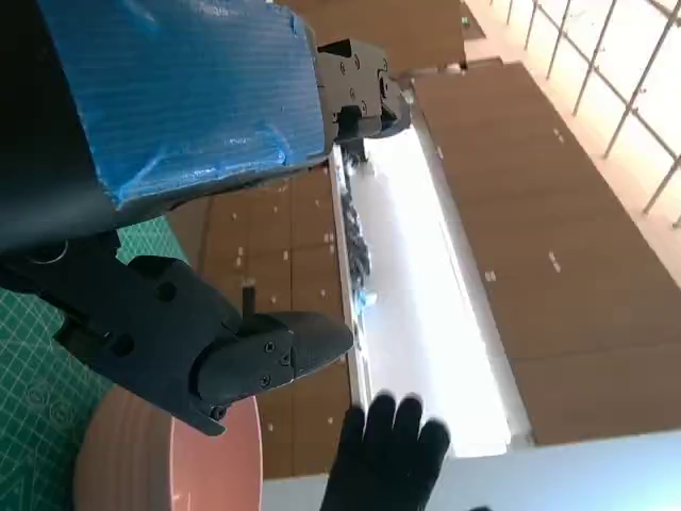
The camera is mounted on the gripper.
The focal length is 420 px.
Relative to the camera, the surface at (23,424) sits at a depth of 0.8ft.
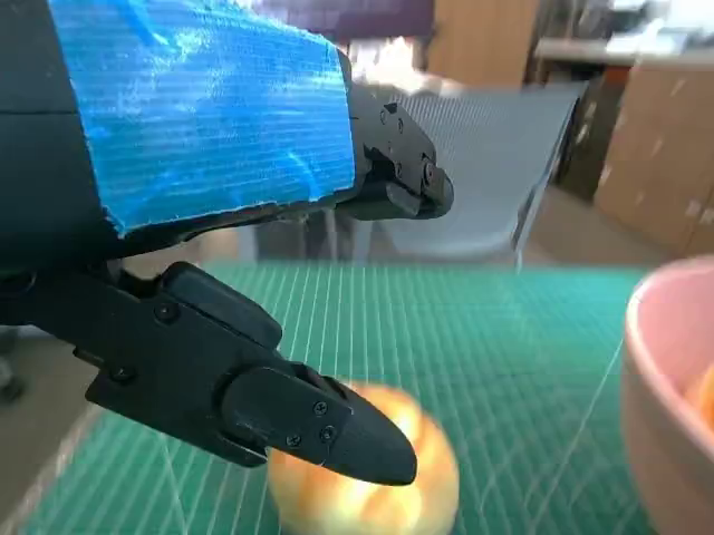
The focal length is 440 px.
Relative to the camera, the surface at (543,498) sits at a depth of 0.6ft.
